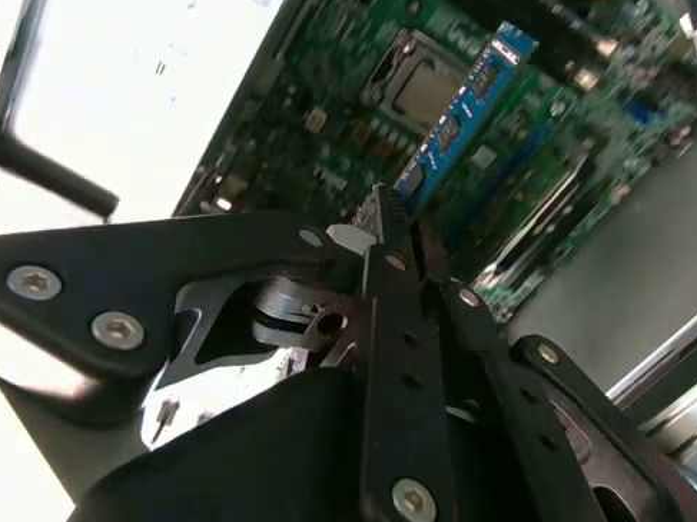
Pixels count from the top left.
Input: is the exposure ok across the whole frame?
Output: No, the bright white area on the left is blown out.
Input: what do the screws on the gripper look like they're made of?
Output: Silvery metal
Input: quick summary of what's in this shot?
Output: A black robot gripper is holding a thin blue circuit board stick above a larger green circuit board.
Input: How far does the camera sit from the motherboard at (332, 113)? (Unit: inches) No need to be exact. Answer in JSON.
Output: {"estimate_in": 15}
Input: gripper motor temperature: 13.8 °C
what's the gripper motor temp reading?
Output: 13.8 °C
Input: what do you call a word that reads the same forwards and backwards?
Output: It's called a palindrome.
